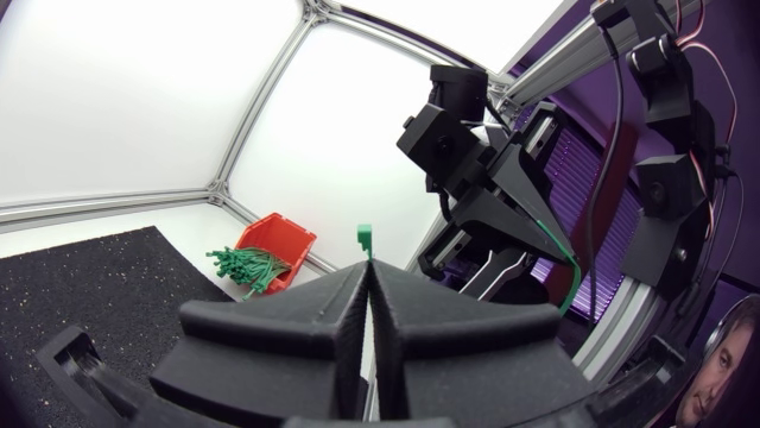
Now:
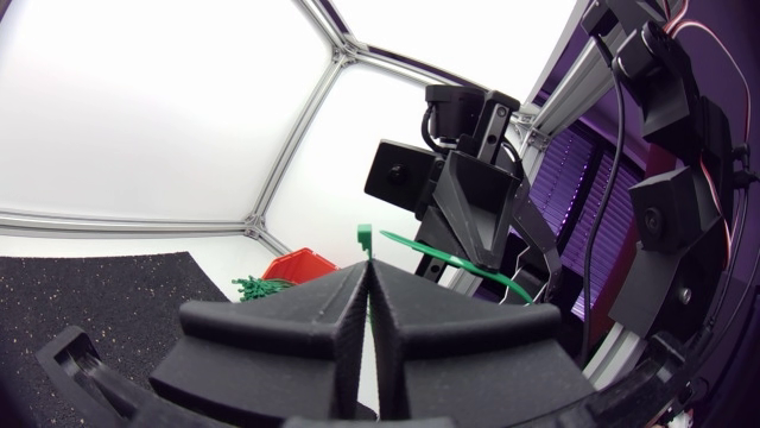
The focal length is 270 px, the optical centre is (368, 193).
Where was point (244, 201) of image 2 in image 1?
[206, 168]
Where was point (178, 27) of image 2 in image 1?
out of view
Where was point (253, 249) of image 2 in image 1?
[218, 216]
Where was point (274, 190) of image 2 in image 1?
[238, 154]
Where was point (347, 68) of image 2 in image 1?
[317, 27]
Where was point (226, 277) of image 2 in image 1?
[196, 250]
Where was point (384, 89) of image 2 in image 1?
[355, 50]
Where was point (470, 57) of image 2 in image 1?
[451, 25]
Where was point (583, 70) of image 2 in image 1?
[566, 53]
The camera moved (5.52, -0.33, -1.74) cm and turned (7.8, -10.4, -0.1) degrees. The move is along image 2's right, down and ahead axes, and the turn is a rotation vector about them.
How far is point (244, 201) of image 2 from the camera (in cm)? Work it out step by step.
Match in image 1: (206, 168)
Lens distortion: too large to triangulate
Depth by eye ≈ 89.1 cm
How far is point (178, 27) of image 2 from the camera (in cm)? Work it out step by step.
Match in image 1: out of view, so can't triangulate
Depth by eye ≈ 38.6 cm
